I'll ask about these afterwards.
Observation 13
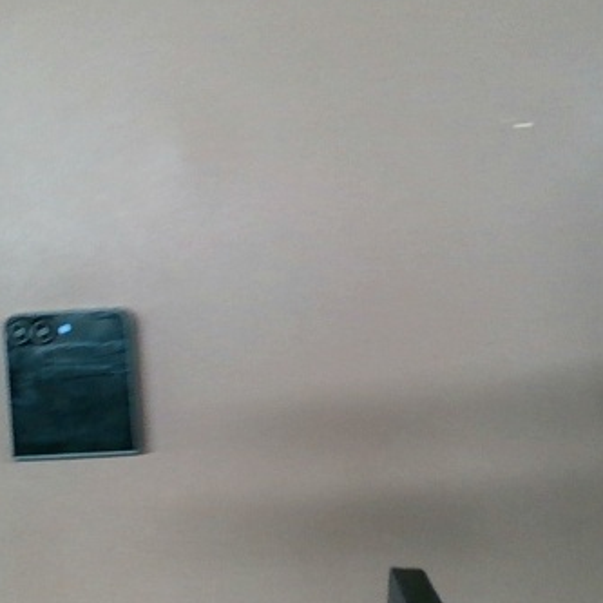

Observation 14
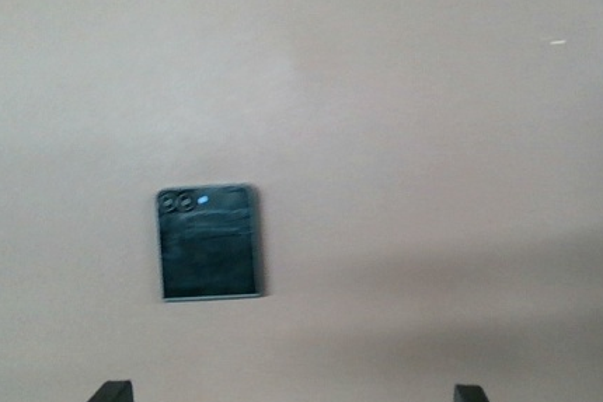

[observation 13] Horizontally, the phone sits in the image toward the left.
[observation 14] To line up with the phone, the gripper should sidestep left.
